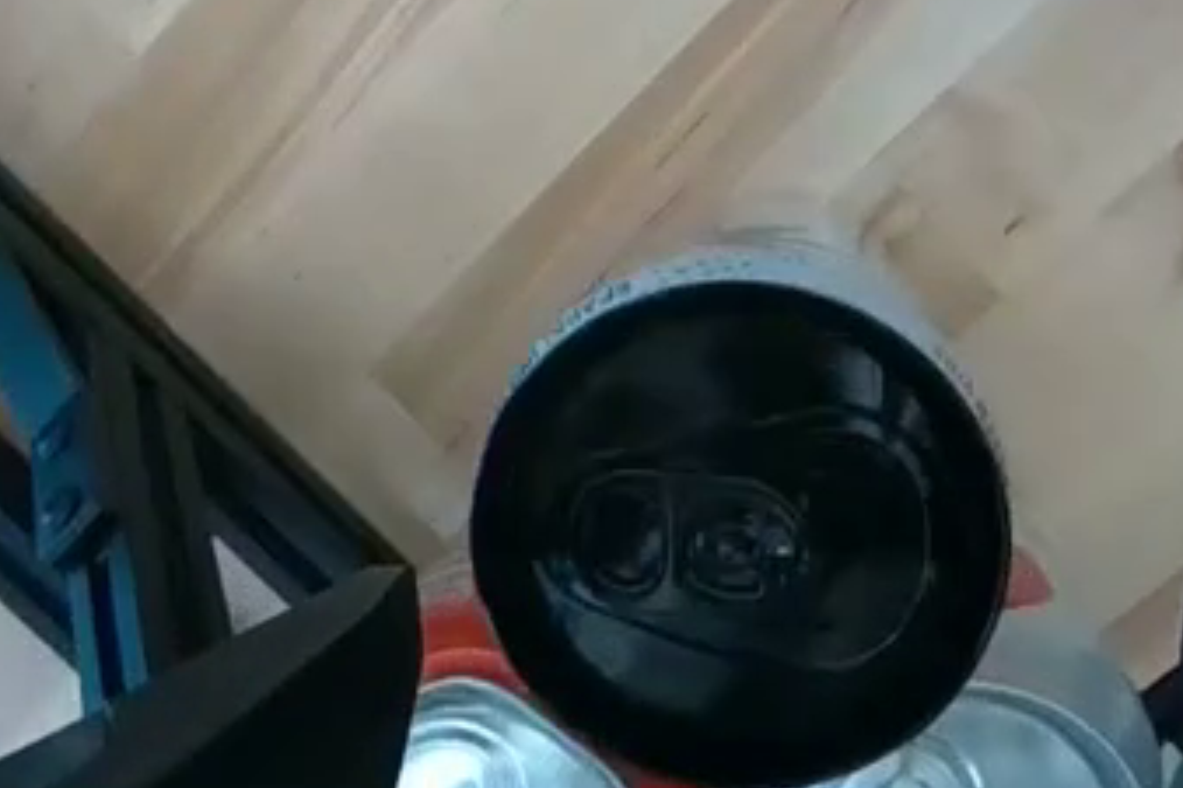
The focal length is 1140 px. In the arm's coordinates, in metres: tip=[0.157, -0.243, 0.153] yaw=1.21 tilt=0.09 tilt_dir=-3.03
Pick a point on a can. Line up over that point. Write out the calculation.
Can: pixel (740, 499)
Where the gripper would land: (808, 588)
Offset right in the picture ~ -0.007 m
Offset up in the picture ~ 0.009 m
Picture right, in the arm's axes = (cos(yaw), sin(yaw)) = (cos(1.21), sin(1.21)) = (0.353, 0.936)
Picture up, in the arm's axes = (-sin(yaw), cos(yaw)) = (-0.936, 0.353)
Move = offset right * picture right + offset up * picture up = -0.007 * (0.353, 0.936) + 0.009 * (-0.936, 0.353) = (-0.011, -0.003) m
New position = tip + move = (0.157, -0.243) + (-0.011, -0.003) = (0.146, -0.246) m
Length of the move = sqrt((-0.011)**2 + (-0.003)**2) = 0.011 m
Lined up to begin with (within 0.02 m)? 0.011 < 0.02, so yes
